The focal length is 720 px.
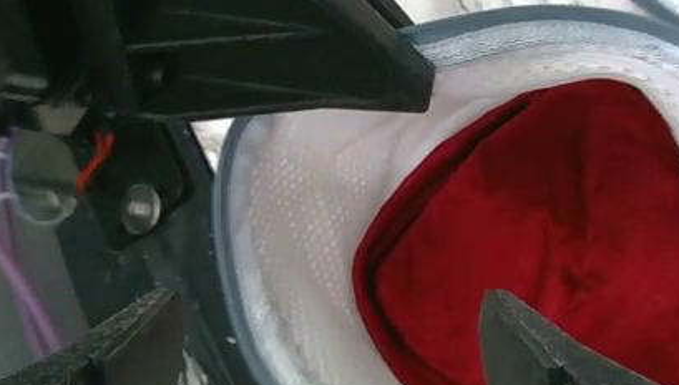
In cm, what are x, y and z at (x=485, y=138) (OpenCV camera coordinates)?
(5.6, -2.0, 27.3)

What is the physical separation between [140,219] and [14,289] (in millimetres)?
125

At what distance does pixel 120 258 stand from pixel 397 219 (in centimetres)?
22.6

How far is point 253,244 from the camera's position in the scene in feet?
0.71

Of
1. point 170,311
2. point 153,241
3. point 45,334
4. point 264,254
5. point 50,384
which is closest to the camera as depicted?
point 50,384

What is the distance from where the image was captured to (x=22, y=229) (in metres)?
0.49

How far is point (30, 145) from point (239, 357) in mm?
225

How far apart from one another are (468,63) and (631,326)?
0.416ft

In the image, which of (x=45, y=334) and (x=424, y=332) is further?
(x=45, y=334)

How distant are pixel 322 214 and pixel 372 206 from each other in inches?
1.05

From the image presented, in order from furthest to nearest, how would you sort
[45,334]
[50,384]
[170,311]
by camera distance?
[45,334], [170,311], [50,384]

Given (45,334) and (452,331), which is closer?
(452,331)

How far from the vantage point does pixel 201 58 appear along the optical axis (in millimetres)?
190

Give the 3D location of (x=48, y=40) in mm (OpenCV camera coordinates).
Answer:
(-67, -35, 168)

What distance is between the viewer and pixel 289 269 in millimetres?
224

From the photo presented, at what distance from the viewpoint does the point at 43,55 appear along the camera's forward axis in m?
0.17

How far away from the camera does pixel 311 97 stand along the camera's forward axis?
195 millimetres

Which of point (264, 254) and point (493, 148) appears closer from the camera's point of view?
point (264, 254)

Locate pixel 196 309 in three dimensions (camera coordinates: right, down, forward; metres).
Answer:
(-0.079, 0.065, 0.402)

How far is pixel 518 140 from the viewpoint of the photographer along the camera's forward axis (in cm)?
27.1

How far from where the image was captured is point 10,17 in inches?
6.31

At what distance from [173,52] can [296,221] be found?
68mm

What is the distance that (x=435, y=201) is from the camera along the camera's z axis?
0.28 meters
